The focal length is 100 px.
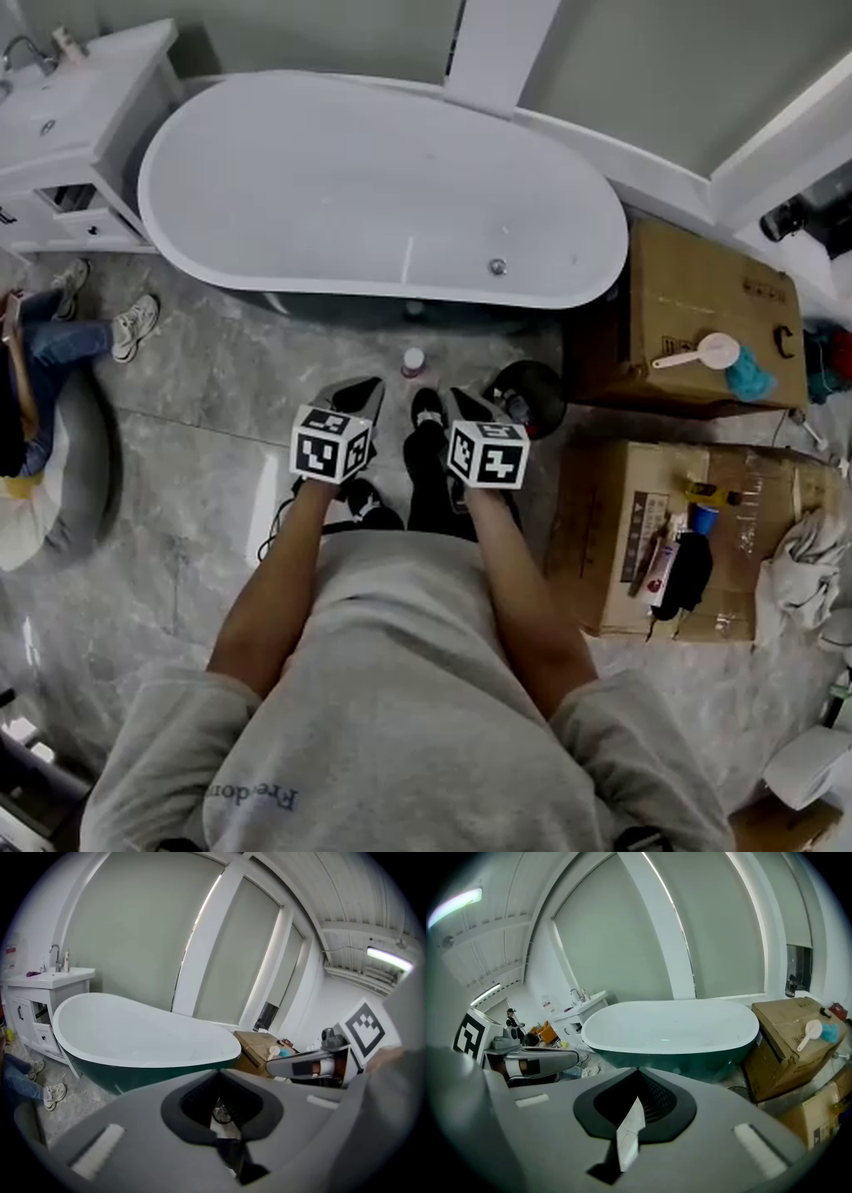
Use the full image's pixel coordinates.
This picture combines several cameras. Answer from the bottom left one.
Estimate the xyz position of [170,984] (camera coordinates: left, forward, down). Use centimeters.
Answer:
(42.3, 90.4, -36.5)

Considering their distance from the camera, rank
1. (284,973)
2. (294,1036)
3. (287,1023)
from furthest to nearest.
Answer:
(294,1036), (287,1023), (284,973)

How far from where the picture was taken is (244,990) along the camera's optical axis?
129.3 centimetres

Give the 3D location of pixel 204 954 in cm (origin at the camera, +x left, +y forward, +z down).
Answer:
(8.8, 83.9, -63.3)

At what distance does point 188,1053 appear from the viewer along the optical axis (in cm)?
99.1

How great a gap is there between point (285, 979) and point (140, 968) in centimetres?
217.2

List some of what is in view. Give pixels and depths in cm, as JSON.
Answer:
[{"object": "tub", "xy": [146, 1035], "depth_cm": 78.0}]

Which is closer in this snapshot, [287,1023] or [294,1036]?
[287,1023]

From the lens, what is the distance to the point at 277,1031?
5.939 ft

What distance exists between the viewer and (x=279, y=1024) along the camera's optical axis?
178.8 centimetres

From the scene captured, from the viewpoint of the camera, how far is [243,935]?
943mm

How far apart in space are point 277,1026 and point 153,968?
7.143 feet

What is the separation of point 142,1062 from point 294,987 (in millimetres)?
2301

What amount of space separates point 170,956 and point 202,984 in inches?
16.67

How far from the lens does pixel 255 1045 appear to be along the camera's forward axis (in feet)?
2.901

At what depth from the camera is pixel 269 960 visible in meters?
1.159

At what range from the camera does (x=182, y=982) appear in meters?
0.880

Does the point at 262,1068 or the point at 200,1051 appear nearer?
the point at 262,1068
